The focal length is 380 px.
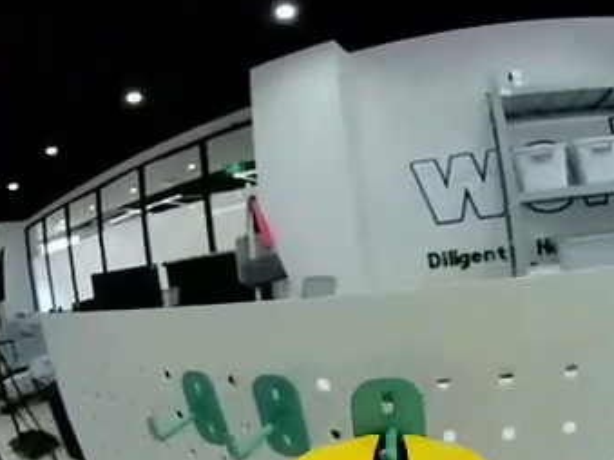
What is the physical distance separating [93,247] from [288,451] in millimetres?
5636

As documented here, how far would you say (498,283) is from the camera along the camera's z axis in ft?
0.40

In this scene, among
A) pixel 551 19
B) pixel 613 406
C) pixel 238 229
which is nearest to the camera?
pixel 613 406

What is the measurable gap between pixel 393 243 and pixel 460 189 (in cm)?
59.4

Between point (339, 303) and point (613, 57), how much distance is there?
9.634ft

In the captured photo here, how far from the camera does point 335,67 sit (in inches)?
98.56

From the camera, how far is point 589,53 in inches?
75.31

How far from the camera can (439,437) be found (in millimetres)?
133

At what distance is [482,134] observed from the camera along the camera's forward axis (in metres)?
2.29

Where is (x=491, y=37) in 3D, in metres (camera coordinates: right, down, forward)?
(1.212, -1.402, 2.226)

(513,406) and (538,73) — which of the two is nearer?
(513,406)

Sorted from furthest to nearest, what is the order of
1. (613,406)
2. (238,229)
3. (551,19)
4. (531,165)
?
(238,229) > (551,19) > (531,165) > (613,406)

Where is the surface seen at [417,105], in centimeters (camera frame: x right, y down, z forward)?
(73.3, -87.6, 248.8)

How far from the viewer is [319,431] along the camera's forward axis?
6.22 inches

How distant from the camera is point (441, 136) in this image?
2.42 m

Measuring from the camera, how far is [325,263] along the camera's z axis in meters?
2.55

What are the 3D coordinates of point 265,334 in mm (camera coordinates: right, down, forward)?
(-20, 46, 167)

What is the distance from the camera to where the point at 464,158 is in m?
2.35

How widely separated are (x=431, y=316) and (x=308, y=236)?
2.46 metres

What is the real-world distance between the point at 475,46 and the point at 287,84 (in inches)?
53.87

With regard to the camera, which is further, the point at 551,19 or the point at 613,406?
the point at 551,19

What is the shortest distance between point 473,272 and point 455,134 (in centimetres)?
94.2
